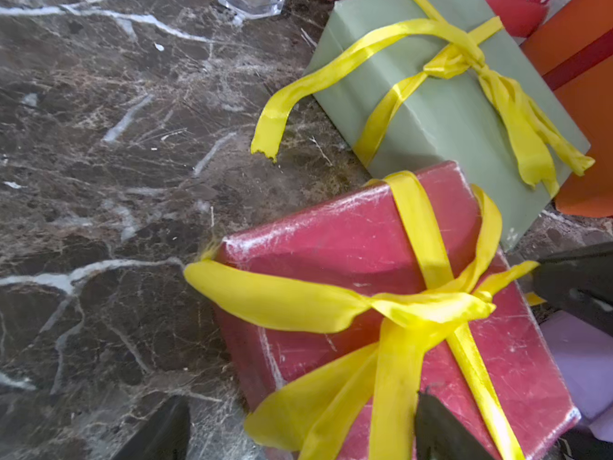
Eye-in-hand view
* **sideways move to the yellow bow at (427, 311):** 45 mm right
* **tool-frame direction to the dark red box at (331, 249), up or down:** up
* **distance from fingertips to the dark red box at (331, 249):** 57 mm
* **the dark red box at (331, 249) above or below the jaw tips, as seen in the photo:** above
